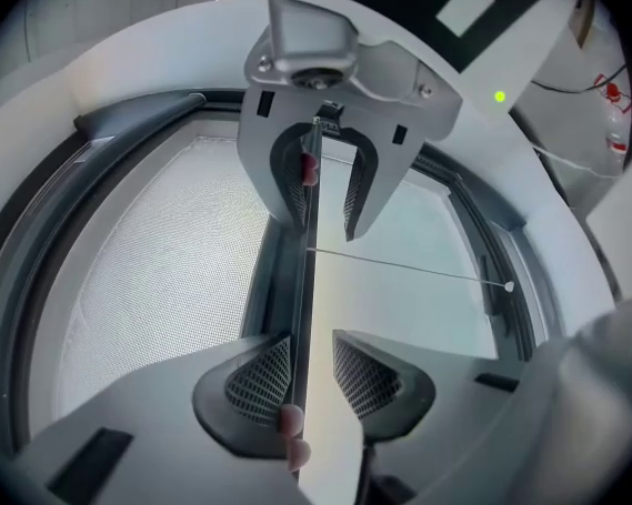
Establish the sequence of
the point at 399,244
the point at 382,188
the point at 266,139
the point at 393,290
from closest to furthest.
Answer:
the point at 266,139 → the point at 382,188 → the point at 393,290 → the point at 399,244

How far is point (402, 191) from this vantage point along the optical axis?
15.67 inches

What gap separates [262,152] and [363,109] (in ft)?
0.183

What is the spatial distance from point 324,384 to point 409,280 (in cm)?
20.1

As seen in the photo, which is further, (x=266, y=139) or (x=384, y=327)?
(x=384, y=327)

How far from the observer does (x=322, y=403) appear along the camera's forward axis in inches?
5.58

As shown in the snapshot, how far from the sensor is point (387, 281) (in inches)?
9.57

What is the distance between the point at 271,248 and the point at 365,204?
0.257 feet

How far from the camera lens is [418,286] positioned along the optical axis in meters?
0.253

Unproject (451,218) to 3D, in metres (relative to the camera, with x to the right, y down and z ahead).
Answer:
(0.395, -0.100, 0.411)

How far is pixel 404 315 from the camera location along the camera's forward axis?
22.0 cm

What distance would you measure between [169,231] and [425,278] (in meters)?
0.421

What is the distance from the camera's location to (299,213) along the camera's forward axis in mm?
123

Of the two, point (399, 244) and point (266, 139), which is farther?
point (399, 244)

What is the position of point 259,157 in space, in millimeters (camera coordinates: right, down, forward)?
(-31, -53, 83)

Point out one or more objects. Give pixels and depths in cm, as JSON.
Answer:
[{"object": "bar", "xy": [287, 284], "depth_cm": 12.5}]

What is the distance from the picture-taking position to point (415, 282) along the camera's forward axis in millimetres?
257

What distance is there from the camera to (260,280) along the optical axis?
0.121 metres
